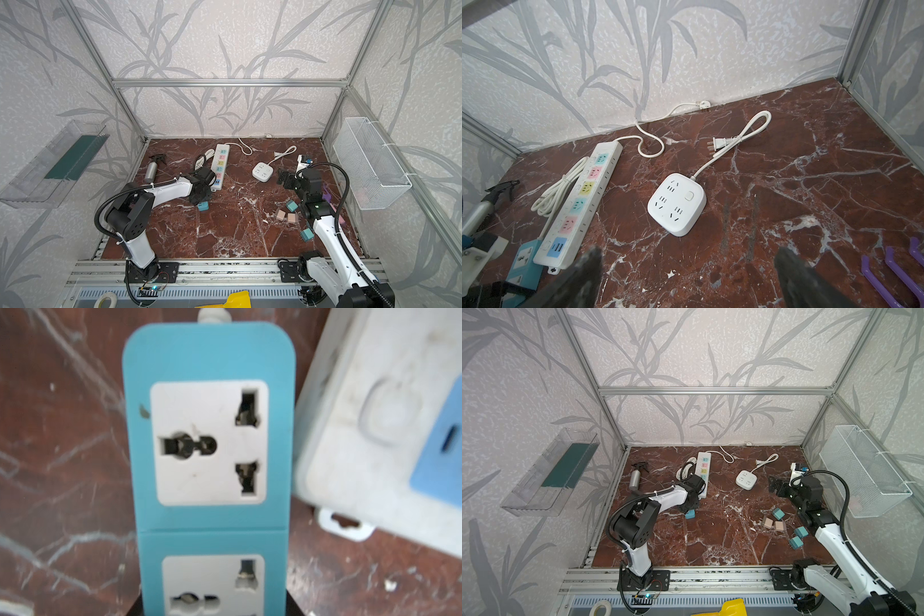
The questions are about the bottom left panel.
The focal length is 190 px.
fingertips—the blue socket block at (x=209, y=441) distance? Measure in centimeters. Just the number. 7.1
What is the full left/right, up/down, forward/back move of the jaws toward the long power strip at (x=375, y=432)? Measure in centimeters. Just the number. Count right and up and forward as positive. 4.8, 7.3, -0.4
